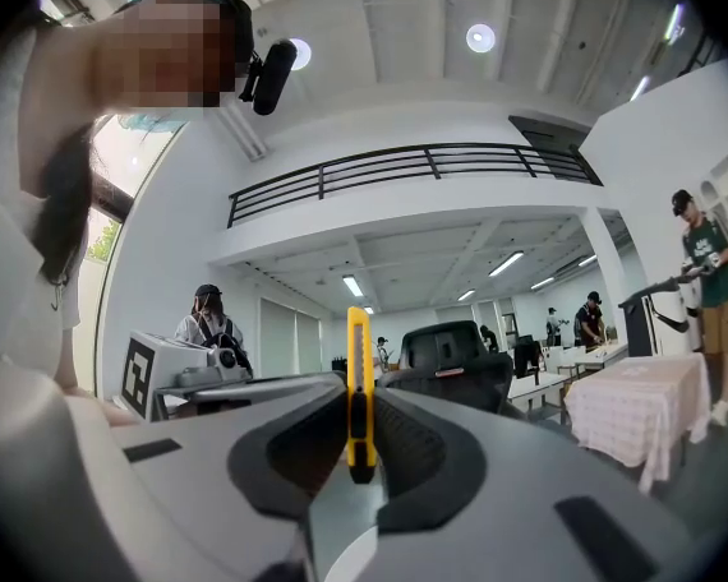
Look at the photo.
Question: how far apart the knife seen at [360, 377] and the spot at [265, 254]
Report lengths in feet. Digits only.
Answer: 8.8

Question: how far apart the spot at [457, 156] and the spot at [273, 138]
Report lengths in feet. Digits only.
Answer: 10.4

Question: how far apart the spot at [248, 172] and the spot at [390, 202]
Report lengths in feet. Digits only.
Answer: 9.2

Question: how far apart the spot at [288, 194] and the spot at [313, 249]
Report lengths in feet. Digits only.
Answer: 2.9

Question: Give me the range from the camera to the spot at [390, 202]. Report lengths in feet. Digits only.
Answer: 6.6

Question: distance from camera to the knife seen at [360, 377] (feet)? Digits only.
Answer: 0.3

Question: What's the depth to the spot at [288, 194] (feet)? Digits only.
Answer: 8.2

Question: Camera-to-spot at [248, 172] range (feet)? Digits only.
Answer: 9.5

